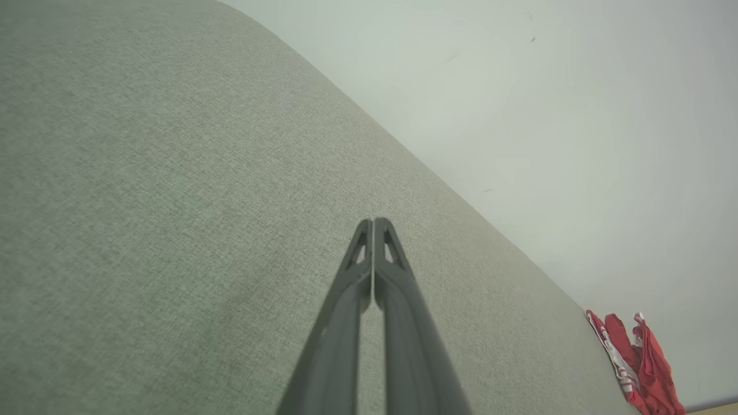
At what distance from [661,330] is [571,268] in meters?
0.40

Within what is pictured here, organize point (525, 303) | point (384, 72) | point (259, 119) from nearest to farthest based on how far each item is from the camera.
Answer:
1. point (259, 119)
2. point (525, 303)
3. point (384, 72)

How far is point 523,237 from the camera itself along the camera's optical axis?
0.72 metres

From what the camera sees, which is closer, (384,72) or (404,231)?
(404,231)

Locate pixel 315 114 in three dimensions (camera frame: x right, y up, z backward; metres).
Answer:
(-0.063, 0.120, -0.325)

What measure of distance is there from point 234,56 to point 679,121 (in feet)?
2.57

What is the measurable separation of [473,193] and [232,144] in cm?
58.5

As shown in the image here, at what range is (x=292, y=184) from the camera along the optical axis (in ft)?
0.77

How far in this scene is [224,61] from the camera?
283mm

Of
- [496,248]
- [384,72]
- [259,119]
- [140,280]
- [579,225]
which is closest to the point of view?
[140,280]

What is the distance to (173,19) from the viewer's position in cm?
28.1

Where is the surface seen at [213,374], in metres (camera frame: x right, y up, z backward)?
(-0.077, -0.077, -0.136)

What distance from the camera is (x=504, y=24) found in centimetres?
48.9

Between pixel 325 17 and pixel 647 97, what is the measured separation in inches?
24.83

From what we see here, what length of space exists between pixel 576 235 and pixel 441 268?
59.3cm

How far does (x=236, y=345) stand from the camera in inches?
5.85

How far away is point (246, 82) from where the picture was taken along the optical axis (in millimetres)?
281

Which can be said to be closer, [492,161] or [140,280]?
[140,280]

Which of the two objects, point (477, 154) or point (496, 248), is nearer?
point (496, 248)

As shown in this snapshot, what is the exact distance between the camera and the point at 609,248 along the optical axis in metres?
0.69

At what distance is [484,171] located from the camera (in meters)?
0.65

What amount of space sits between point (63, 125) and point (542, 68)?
2.153 feet

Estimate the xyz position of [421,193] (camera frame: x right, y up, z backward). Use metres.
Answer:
(0.069, 0.032, -0.374)
